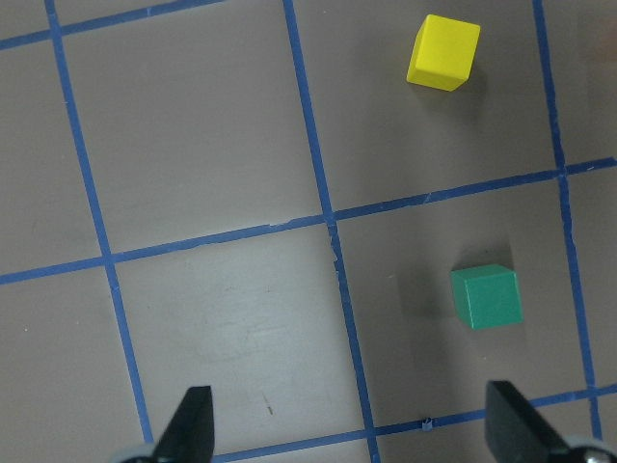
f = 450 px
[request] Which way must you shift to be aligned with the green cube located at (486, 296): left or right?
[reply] right
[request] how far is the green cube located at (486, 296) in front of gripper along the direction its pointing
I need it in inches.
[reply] 10.3 inches
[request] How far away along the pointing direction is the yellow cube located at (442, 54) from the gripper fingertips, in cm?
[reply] 26.3 centimetres
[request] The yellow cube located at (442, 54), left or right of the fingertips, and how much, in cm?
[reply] right 10.3 centimetres
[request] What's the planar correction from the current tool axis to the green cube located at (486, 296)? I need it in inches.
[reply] right 5.9 inches and down 1.3 inches
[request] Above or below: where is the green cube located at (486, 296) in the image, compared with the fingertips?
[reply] above
